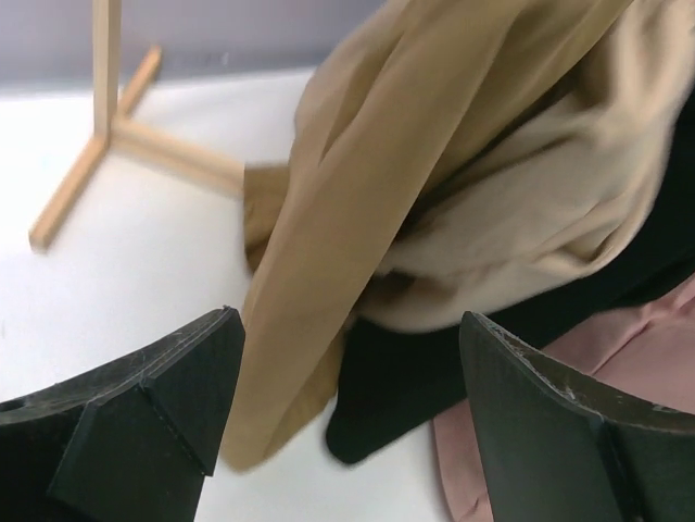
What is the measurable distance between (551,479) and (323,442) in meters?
0.415

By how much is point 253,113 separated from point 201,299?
26.1cm

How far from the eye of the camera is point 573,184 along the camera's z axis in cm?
19.8

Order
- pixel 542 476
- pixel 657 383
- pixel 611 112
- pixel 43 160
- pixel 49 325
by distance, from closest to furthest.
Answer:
pixel 542 476, pixel 611 112, pixel 657 383, pixel 49 325, pixel 43 160

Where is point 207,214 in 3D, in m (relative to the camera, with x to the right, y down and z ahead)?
(-0.150, -0.049, 0.512)

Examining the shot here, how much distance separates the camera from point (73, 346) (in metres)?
0.404

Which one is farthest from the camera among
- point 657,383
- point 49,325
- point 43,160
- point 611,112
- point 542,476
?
point 43,160

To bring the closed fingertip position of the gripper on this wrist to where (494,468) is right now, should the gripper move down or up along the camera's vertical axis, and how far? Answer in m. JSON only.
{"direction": "down", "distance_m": 0.029}

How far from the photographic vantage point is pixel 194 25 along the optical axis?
560 mm

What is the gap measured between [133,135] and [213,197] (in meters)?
0.101

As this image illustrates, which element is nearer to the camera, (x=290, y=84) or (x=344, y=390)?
(x=344, y=390)

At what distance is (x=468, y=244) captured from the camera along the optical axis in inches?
9.73

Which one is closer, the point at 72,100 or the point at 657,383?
the point at 657,383

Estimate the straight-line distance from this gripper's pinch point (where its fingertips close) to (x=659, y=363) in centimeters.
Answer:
24.5

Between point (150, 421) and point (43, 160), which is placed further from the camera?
point (43, 160)

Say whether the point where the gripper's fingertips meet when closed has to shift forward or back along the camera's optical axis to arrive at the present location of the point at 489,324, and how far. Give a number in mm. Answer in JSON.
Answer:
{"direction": "back", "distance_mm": 26}

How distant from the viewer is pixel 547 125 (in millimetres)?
199

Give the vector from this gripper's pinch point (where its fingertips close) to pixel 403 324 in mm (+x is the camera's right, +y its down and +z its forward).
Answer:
(38, 25, 168)

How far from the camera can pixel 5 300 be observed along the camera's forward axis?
398mm

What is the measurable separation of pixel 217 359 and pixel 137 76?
0.515 m

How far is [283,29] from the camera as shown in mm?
629

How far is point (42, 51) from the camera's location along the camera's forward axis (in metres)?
0.485

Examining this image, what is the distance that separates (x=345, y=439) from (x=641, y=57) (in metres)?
0.365

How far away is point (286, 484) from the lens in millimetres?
428

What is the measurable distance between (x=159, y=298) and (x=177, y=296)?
17 millimetres

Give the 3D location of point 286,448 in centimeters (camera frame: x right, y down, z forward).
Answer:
(-5.7, 17.6, 44.1)

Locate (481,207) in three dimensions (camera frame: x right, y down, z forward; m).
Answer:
(0.067, -0.027, 0.233)
